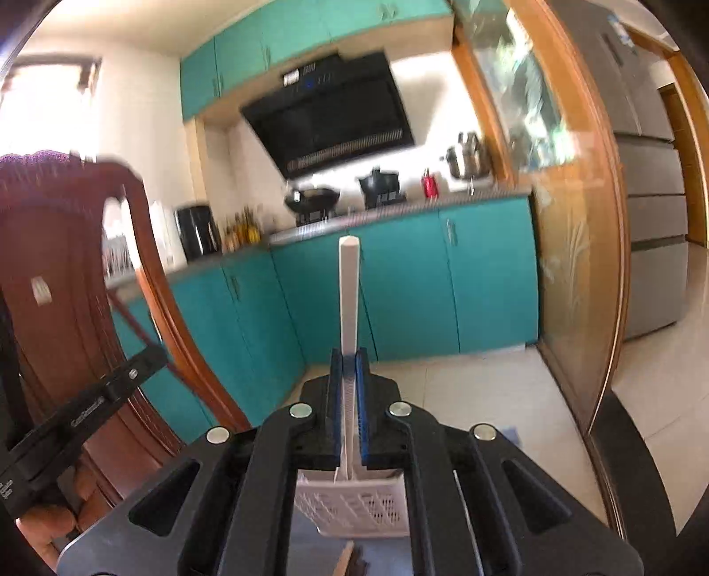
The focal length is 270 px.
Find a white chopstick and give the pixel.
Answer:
(349, 293)

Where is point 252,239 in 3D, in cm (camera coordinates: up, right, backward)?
(31.5, -63.5, -167.5)

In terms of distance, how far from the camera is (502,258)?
105.2 centimetres

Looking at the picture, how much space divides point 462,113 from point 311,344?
64.57 inches

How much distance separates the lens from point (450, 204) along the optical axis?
1.048m

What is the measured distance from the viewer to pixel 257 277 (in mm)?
1216

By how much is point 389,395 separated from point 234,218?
1933 mm

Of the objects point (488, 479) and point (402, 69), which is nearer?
point (488, 479)

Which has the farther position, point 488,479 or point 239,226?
point 239,226

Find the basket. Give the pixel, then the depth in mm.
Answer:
[355,505], 208 mm

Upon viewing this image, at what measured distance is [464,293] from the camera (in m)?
1.148

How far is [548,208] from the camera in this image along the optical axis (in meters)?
0.828

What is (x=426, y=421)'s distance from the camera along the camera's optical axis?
2.99 inches

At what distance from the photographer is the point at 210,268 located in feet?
3.113

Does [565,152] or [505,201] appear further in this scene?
[505,201]

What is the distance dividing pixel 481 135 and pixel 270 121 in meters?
1.255

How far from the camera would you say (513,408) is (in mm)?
842

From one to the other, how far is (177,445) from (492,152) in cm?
176.5

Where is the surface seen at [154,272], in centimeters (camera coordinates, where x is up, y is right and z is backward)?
(2.2, -27.6, -31.3)
